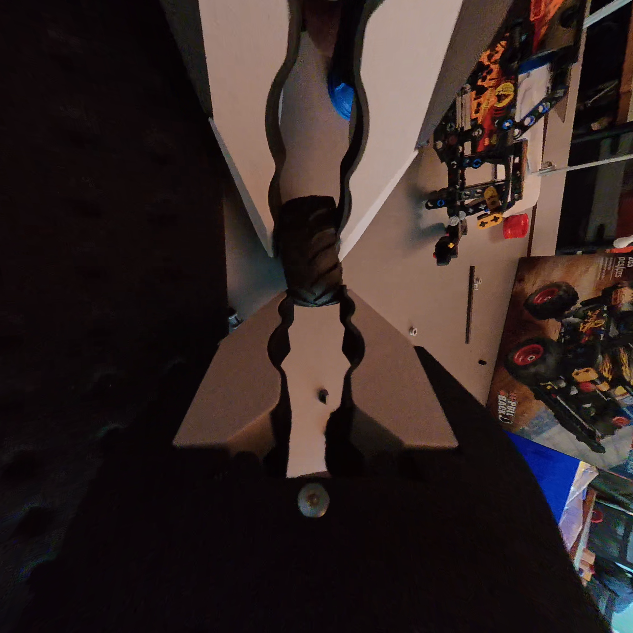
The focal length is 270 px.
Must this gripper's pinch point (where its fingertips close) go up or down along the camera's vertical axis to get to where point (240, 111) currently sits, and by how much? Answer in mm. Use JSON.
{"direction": "up", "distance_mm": 53}

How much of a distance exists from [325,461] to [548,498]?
337mm

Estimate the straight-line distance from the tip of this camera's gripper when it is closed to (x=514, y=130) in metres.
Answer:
0.16

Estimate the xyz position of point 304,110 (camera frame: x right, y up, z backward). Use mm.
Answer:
(-7, 121, -155)

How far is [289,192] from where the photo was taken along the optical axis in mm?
156

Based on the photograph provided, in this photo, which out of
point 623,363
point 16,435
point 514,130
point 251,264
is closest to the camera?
point 16,435

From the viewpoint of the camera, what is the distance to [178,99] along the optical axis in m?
0.10

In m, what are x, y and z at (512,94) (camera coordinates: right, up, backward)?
(0.114, 0.130, -0.155)

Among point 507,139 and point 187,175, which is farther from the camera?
point 507,139

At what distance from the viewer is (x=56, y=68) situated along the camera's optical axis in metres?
0.08

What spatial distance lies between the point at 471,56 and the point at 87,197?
0.416 feet

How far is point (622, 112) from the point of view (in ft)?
3.68

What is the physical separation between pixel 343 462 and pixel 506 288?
360 millimetres

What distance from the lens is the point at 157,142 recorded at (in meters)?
0.10

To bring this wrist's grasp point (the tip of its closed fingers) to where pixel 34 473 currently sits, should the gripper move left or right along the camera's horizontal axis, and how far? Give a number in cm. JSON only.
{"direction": "left", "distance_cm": 9.5}

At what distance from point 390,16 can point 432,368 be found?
0.10 meters

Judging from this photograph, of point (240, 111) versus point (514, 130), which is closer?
point (240, 111)

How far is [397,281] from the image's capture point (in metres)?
0.23

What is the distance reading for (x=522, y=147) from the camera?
0.17m

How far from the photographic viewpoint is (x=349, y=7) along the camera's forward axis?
87 millimetres

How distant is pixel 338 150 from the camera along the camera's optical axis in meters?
0.17

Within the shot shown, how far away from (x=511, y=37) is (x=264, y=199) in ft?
0.56

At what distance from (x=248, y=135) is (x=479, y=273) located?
0.33m

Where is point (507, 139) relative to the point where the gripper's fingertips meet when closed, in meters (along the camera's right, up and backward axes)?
(0.119, 0.096, -0.014)

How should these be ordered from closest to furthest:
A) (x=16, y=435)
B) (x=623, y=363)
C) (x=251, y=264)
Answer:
(x=16, y=435) < (x=251, y=264) < (x=623, y=363)

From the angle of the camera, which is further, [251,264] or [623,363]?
[623,363]

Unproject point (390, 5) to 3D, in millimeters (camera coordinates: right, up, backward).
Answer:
(19, 81, -69)
